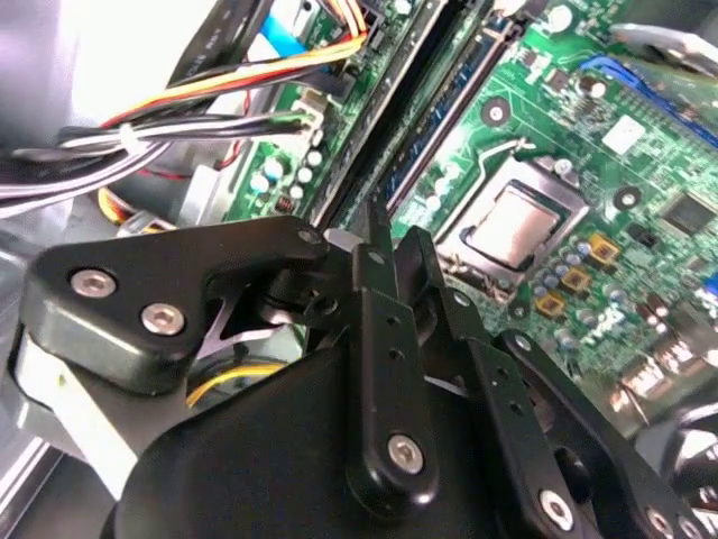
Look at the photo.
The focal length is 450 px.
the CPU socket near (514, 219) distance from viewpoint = 8in
